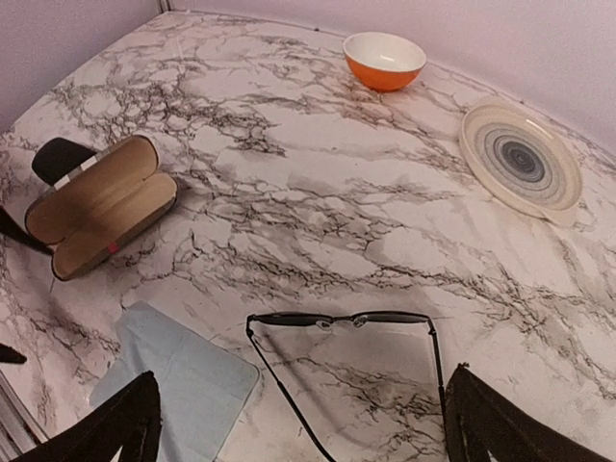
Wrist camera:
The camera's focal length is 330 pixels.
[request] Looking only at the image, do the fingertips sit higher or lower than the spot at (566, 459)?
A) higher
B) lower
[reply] A
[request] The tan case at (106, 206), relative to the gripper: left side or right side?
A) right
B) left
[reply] B
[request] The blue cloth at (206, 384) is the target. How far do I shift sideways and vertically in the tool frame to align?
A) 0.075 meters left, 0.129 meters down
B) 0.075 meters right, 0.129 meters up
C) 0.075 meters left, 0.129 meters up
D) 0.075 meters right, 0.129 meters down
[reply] A
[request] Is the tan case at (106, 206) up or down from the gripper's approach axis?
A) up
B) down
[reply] B
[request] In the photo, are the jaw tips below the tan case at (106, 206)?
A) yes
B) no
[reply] A
